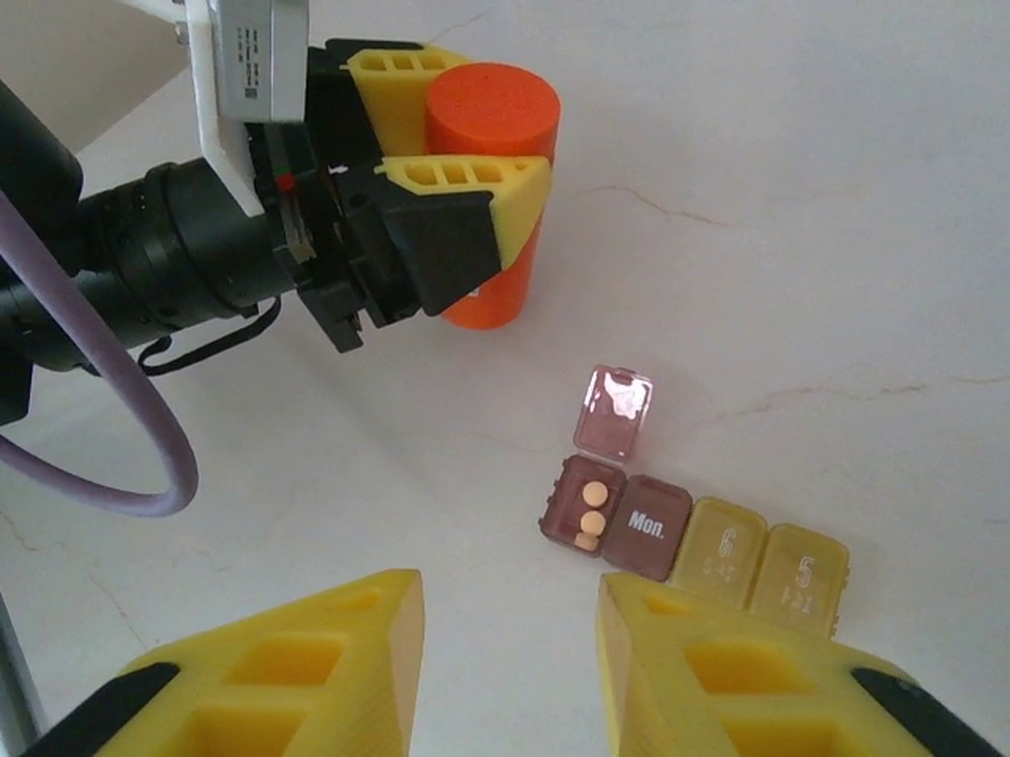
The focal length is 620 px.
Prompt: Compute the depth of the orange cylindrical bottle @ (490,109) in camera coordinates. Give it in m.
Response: It's roughly 0.222 m from the lens.

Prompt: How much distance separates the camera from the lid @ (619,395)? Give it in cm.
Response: I'd say 26.6 cm.

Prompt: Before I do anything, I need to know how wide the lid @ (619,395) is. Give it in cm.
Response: 2.6 cm

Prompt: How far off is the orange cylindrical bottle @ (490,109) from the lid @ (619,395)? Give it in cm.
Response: It's about 12.5 cm.

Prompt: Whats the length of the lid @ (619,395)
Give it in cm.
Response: It measures roughly 3.9 cm.

